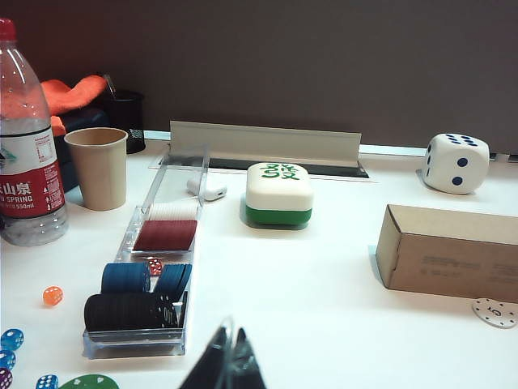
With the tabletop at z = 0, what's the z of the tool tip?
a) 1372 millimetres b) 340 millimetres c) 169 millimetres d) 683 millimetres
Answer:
c)
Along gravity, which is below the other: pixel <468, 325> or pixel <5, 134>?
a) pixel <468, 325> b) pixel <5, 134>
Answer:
a)
